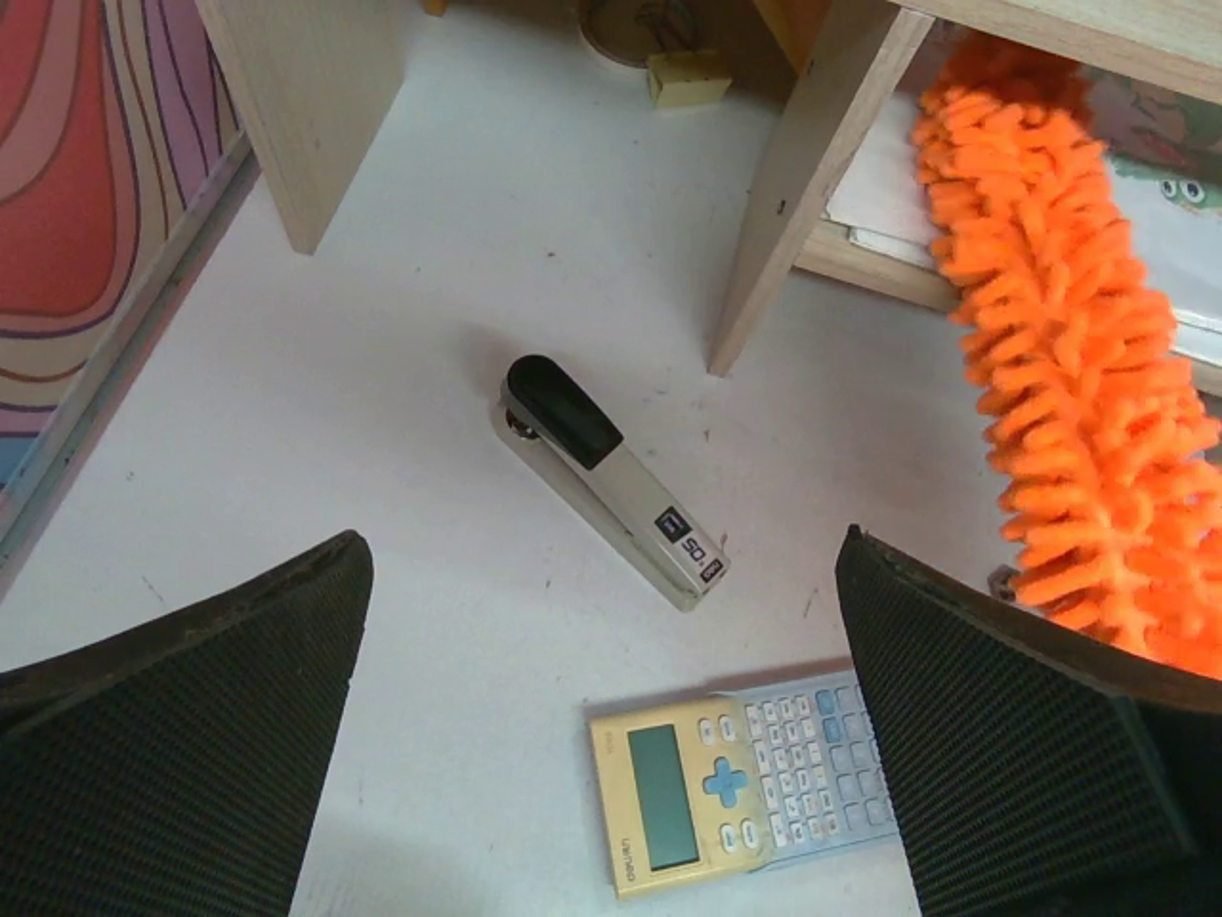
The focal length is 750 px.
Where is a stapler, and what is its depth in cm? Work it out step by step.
Position in the image: (548, 421)
Opposite edges: (504, 376), (713, 586)
Apparent span = √((713 - 504)² + (586 - 376)²) = 296 px
True span ≈ 14.3 cm
Distance from the camera = focal length × true span / apparent span = 750 × 14.3 / 296 = 36.2 cm
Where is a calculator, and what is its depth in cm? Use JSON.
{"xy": [732, 782], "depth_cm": 34.8}
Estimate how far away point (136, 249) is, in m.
0.46
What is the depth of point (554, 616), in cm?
38.1
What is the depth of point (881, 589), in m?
0.13
